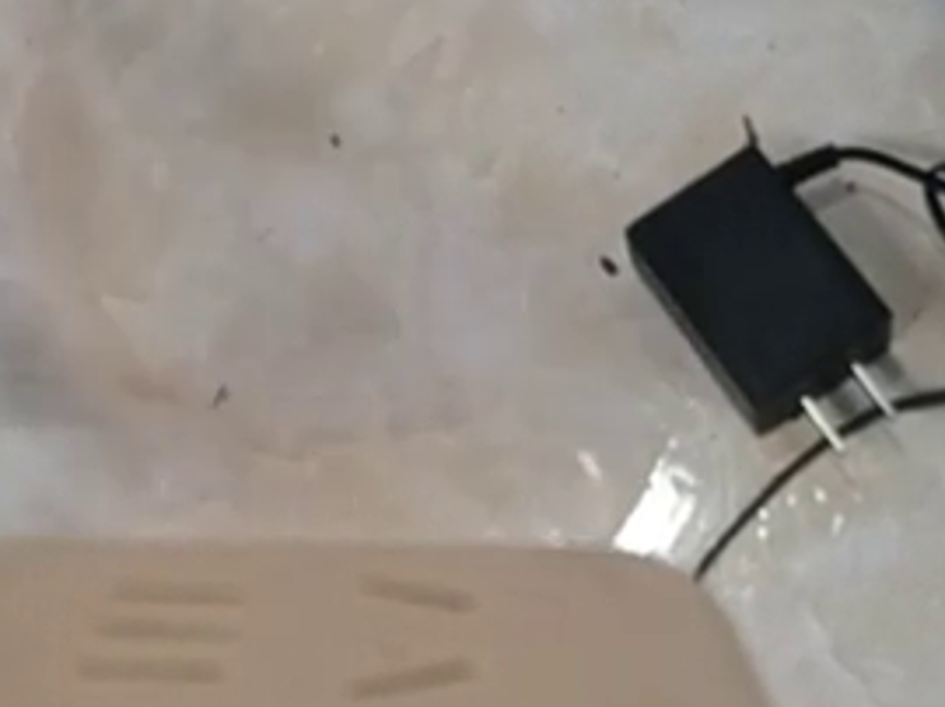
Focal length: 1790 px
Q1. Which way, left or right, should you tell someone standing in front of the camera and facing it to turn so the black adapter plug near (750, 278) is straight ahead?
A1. left

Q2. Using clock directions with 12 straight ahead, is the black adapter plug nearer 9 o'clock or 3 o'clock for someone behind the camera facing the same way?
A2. 3 o'clock

